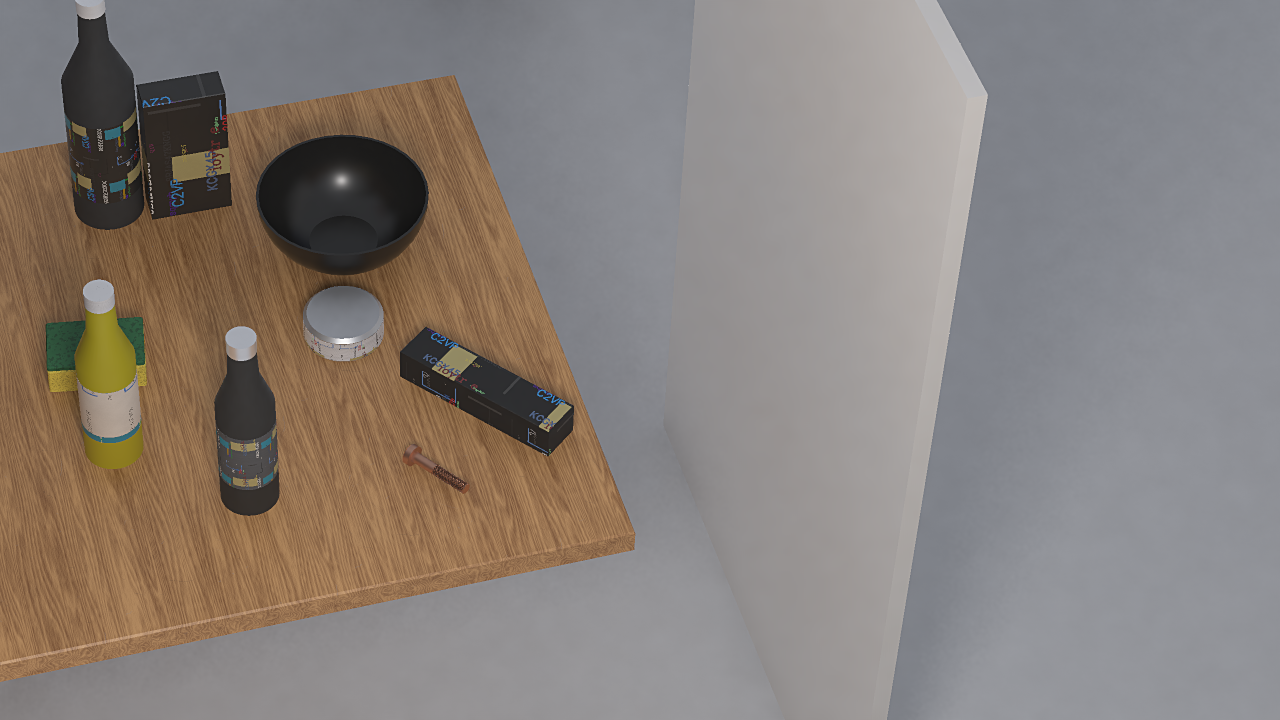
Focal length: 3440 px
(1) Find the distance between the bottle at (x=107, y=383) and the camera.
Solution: 3.41 m
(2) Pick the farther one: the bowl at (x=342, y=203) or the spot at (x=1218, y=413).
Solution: the spot at (x=1218, y=413)
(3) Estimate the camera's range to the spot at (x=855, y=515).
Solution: 3.74 m
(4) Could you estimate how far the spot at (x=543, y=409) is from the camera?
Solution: 3.54 m
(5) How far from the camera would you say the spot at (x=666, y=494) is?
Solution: 4.44 m
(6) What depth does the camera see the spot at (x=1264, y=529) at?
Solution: 4.44 m
